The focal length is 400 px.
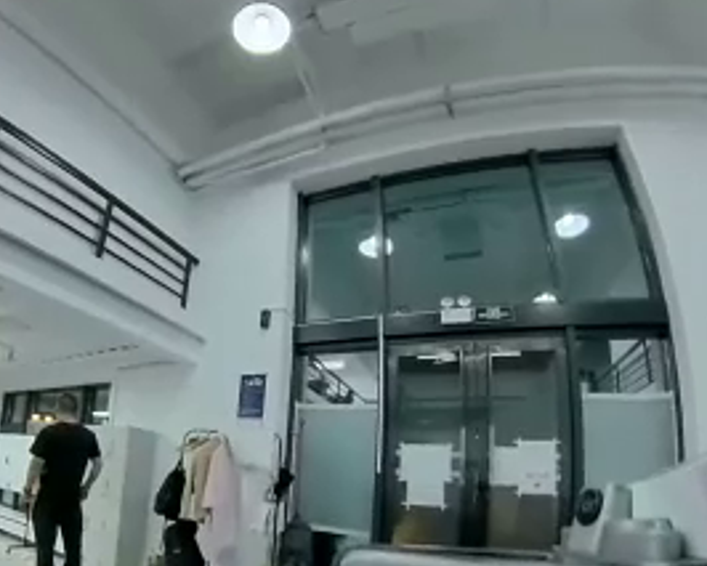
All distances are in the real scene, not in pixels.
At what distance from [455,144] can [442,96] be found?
0.517 metres

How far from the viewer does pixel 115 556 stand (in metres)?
2.781

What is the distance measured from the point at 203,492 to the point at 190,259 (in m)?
2.819

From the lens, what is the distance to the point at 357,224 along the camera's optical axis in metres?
4.827

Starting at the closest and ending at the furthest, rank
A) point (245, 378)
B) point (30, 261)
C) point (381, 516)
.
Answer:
point (30, 261), point (381, 516), point (245, 378)

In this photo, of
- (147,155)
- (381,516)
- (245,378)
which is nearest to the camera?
(381,516)

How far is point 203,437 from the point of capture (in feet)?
10.789

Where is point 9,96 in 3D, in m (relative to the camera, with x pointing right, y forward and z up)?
(-2.762, 2.765, 1.906)

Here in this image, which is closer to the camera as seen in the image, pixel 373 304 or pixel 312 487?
pixel 312 487

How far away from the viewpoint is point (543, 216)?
429.6cm

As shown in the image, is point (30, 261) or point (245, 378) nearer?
point (30, 261)

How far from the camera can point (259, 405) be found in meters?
3.700

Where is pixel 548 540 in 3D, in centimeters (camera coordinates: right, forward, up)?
(173.7, 286.3, -192.1)

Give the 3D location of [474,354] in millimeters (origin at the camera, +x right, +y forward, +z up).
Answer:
(1110, 3752, -607)

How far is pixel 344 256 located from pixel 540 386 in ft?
7.839

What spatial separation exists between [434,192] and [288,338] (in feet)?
7.503

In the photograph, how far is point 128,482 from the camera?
323.8 centimetres

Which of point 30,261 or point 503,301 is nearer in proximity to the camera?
point 30,261

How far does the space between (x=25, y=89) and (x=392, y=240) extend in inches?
153.13

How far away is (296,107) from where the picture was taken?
16.760ft

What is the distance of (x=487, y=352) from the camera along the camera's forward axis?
373.4 centimetres

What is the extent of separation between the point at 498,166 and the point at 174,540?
16.526ft

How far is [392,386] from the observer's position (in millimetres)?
3795
